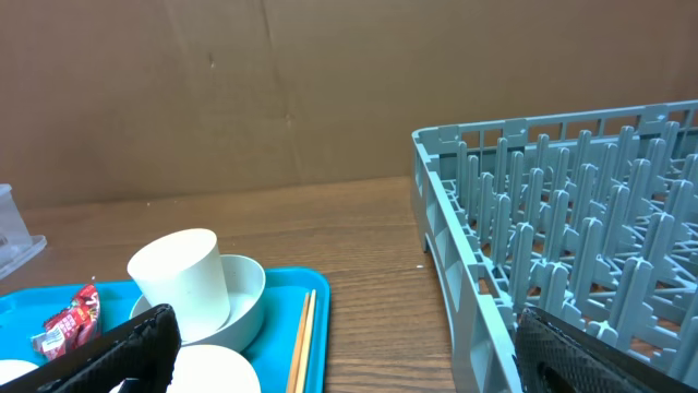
Lateral shift needed to align the end effector with the red snack wrapper? Don't use digits.
Answer: left ten inches
How far should I advance the hand so its fingertips are level with the red snack wrapper? Don't use digits.
Answer: seven inches
In the camera on the hand, the red snack wrapper is how much up or down from the gripper center line? Don't use digits.
Answer: down seven inches
